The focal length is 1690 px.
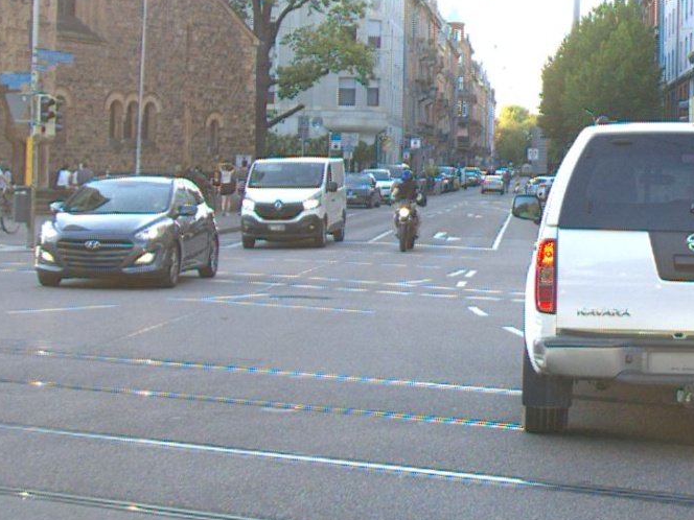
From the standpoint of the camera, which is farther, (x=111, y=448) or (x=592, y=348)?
(x=111, y=448)

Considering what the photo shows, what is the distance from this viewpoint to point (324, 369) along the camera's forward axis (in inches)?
537

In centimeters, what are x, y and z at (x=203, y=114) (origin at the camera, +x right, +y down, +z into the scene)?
(-605, -597, 7349)

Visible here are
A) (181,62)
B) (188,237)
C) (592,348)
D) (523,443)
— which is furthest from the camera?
(181,62)

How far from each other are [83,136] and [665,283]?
5818cm

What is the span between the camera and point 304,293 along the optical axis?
75.6 feet

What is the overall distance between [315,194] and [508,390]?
26.8m

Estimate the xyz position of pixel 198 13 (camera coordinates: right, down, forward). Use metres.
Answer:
(-6.27, -10.01, 72.81)

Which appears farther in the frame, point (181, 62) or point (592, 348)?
point (181, 62)

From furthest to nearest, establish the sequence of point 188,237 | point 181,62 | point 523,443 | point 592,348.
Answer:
point 181,62, point 188,237, point 523,443, point 592,348

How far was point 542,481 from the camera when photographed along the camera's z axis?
338 inches

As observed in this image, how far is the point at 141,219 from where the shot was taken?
935 inches

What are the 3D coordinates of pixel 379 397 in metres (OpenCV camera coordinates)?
(0.23, 0.88, 11.61)

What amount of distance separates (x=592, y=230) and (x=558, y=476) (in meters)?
1.22

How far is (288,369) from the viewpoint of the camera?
44.4 ft

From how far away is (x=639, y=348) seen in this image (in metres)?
8.65

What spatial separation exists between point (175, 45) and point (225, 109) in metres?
5.63

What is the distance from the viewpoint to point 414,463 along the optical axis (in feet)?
30.2

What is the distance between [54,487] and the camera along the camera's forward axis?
8.63 metres

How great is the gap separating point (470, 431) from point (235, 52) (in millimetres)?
66153

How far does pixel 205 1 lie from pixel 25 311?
5505 cm

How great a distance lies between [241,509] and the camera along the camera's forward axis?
7.96 metres
